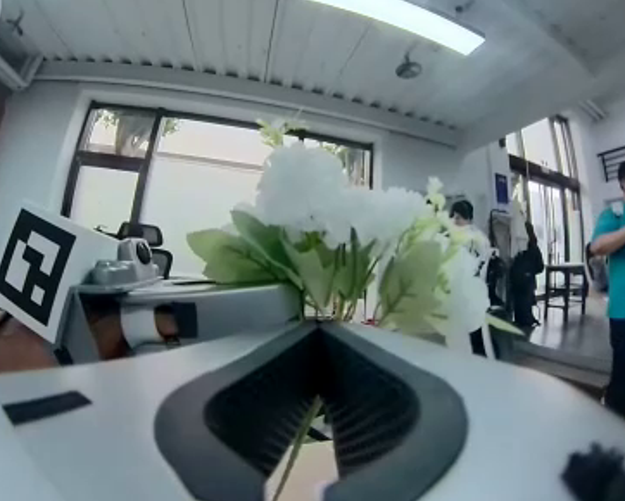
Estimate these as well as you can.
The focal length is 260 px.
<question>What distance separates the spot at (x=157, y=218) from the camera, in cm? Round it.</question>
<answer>Approximately 258 centimetres</answer>
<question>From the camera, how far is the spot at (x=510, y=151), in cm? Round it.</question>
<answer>Approximately 370 centimetres</answer>
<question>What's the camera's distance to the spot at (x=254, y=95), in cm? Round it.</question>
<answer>Approximately 235 centimetres</answer>
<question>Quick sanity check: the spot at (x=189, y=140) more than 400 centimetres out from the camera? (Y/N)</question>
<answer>N</answer>
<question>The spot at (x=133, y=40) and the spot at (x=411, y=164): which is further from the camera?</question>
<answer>The spot at (x=411, y=164)</answer>
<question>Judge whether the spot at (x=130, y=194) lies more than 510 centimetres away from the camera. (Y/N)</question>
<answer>N</answer>
